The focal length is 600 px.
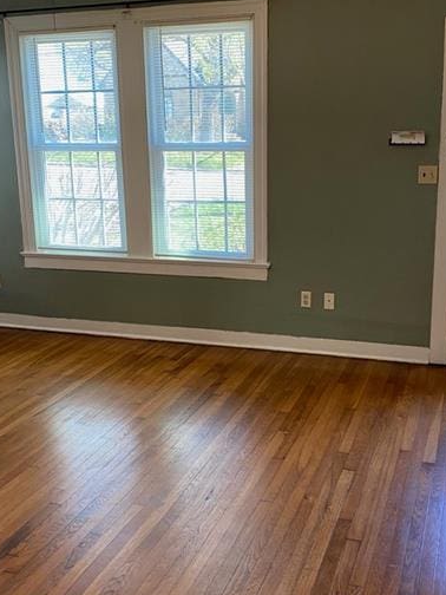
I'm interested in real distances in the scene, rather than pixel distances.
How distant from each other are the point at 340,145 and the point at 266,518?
8.00 feet

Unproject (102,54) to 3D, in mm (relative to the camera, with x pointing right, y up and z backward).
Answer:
(-853, 1720, -4254)

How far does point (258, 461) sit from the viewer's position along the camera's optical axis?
275 cm

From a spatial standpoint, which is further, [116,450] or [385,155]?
[385,155]

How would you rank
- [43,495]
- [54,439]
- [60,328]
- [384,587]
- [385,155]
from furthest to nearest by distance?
[60,328] → [385,155] → [54,439] → [43,495] → [384,587]

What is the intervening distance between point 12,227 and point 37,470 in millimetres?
2600

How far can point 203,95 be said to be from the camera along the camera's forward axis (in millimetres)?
4067

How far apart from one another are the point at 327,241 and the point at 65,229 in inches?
81.3

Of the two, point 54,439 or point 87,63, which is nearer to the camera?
point 54,439

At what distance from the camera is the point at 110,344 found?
451cm

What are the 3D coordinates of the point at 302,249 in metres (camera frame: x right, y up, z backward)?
(0.54, 0.33, -4.03)

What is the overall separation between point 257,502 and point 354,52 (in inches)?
108

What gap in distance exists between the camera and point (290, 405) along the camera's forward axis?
3332 millimetres

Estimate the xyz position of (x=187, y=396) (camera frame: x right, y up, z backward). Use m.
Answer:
(-0.20, -0.57, -3.50)

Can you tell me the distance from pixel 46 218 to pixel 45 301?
0.66 metres

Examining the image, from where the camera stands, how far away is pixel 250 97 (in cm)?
394

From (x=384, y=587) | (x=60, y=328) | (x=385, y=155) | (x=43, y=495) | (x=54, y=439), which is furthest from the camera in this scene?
(x=60, y=328)

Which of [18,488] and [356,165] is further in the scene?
[356,165]

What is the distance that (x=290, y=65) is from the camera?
12.5 ft

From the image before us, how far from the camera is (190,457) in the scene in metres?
2.80

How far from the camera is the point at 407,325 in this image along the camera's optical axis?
3.88 meters

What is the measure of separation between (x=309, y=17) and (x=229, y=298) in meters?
1.93

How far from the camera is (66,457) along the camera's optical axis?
2847 millimetres
